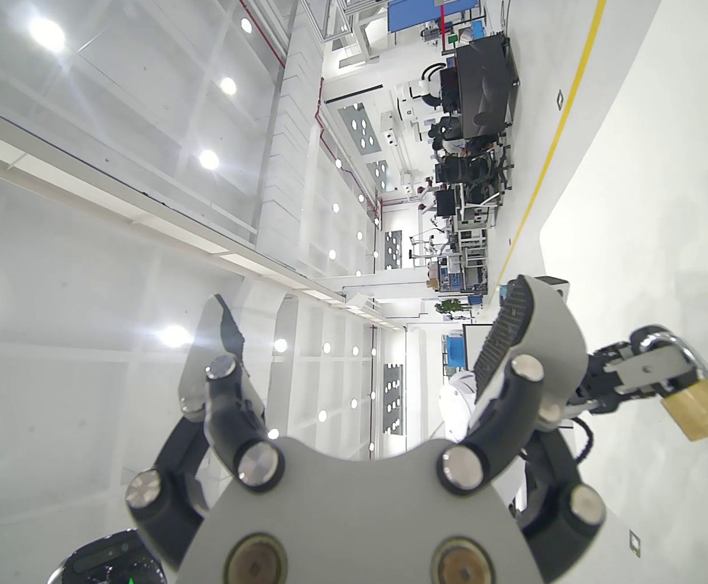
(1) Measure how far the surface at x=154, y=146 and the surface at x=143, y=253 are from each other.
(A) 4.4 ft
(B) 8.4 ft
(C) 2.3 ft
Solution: A
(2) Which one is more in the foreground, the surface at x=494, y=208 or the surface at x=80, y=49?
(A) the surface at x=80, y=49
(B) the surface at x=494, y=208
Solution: A
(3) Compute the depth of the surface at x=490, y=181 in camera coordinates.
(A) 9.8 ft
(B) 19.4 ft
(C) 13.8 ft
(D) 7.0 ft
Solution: C
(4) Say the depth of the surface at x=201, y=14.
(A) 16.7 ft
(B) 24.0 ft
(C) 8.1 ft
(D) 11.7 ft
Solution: D
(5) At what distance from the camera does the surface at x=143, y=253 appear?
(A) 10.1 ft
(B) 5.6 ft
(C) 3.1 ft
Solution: A
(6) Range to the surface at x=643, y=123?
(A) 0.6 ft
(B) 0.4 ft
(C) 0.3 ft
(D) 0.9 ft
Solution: D
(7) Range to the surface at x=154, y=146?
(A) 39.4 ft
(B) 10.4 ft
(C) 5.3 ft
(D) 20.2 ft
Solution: B
